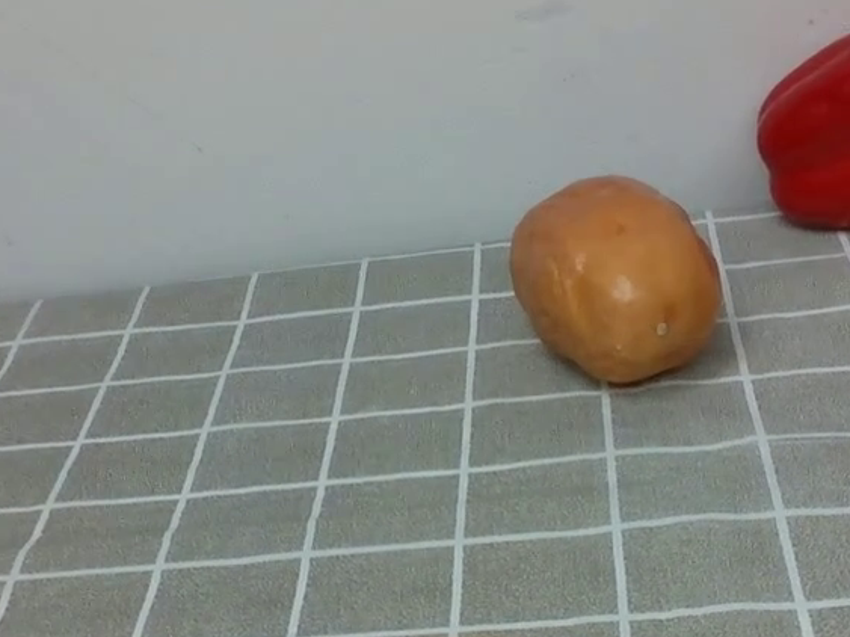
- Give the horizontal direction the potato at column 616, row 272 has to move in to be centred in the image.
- Left.
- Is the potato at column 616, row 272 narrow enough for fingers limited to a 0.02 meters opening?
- No.
